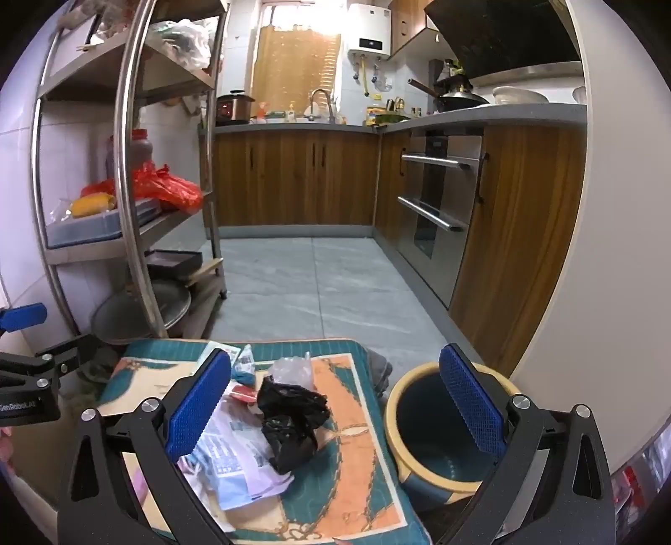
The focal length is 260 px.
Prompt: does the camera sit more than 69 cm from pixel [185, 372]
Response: Nope.

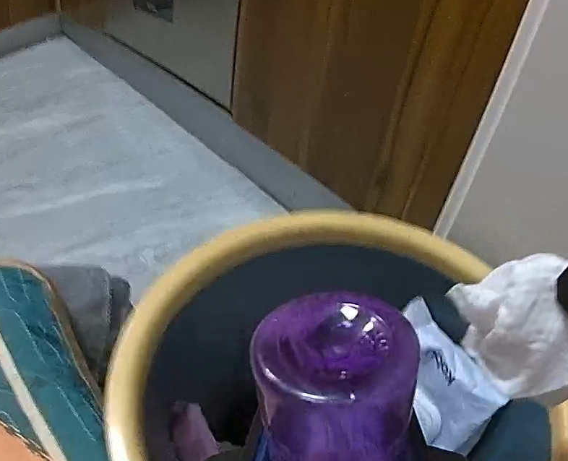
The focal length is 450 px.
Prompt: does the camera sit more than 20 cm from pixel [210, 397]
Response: Yep.

